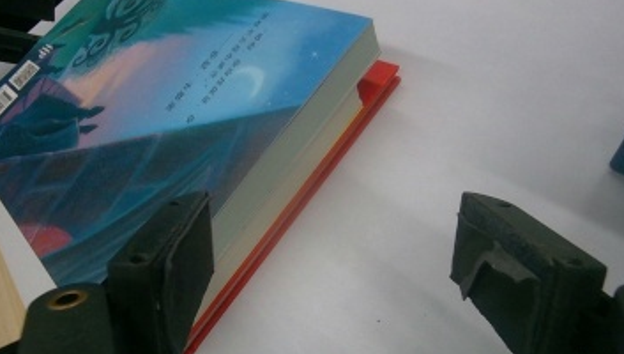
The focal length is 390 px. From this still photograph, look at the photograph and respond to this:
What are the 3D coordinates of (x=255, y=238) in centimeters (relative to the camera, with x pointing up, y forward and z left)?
(-2.7, 16.7, 2.5)

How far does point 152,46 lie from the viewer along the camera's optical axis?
0.217 metres

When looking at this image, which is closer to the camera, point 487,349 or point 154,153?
point 487,349

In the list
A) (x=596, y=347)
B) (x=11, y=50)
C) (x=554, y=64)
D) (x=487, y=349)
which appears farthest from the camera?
(x=11, y=50)

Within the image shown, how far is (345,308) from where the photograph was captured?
0.508ft

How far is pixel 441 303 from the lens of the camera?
14.5cm

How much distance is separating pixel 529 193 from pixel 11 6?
40.9 cm

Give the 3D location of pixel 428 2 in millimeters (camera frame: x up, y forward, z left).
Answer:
(101, 227, -67)

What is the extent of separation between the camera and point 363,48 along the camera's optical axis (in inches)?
6.68

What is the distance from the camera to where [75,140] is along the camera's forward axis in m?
0.201

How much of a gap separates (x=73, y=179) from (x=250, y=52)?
0.352ft

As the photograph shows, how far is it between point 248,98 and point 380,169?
6.9 centimetres

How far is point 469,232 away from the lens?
0.093 meters

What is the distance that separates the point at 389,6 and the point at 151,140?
0.160 metres

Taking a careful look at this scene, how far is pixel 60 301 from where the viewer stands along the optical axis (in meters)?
0.064

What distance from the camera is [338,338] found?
15.0 cm

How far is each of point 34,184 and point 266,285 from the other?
134 millimetres

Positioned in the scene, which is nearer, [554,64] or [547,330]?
[547,330]

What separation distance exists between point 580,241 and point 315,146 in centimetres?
10.8

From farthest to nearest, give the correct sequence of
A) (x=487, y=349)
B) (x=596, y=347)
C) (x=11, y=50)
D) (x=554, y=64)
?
1. (x=11, y=50)
2. (x=554, y=64)
3. (x=487, y=349)
4. (x=596, y=347)

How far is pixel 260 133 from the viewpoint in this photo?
0.515ft

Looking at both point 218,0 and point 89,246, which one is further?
point 218,0

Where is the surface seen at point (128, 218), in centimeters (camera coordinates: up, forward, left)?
(-1.8, 16.0, 7.8)
